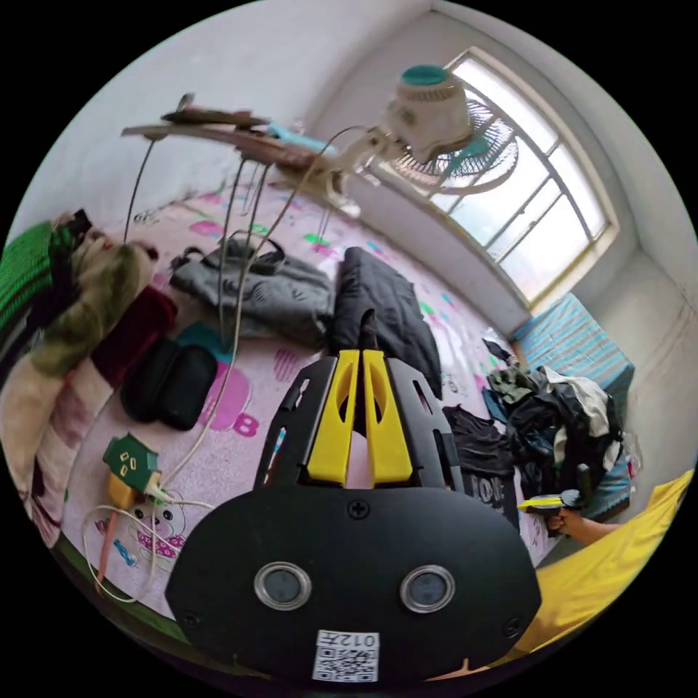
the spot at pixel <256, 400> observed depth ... 41 cm
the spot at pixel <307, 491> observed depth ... 5 cm
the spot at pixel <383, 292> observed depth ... 74 cm
